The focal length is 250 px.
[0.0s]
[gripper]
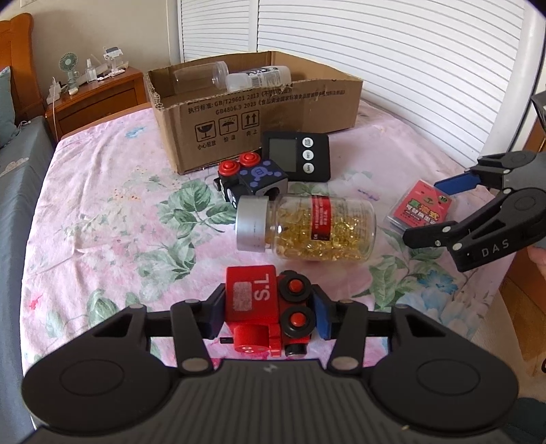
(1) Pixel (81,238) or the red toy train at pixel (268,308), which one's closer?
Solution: red toy train at pixel (268,308)
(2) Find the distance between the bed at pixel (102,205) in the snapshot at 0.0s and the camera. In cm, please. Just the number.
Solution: 21.6
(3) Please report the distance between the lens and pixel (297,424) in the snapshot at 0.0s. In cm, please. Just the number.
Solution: 4.0
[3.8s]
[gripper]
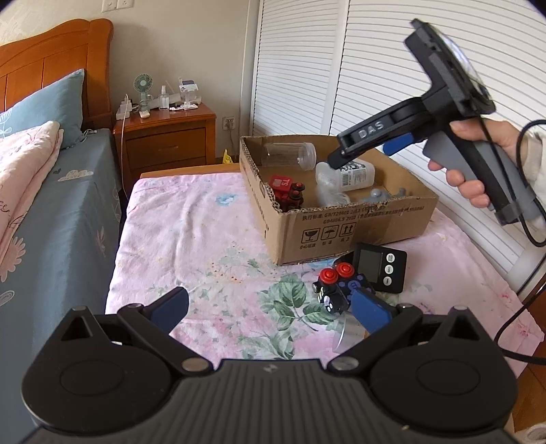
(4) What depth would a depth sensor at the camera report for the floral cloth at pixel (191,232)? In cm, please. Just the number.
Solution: 32.7
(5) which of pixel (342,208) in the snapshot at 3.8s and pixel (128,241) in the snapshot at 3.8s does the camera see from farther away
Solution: pixel (128,241) in the snapshot at 3.8s
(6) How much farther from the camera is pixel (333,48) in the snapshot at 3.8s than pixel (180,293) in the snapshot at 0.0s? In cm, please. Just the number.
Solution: 54.9
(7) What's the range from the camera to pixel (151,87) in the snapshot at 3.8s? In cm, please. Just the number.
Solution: 112.6
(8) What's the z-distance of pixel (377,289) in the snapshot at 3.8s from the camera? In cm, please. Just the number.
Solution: 26.8
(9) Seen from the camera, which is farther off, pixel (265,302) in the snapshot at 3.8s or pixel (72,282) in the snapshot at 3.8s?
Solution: pixel (72,282) in the snapshot at 3.8s
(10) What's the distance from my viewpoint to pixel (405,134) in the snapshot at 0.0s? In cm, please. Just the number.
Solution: 32.5
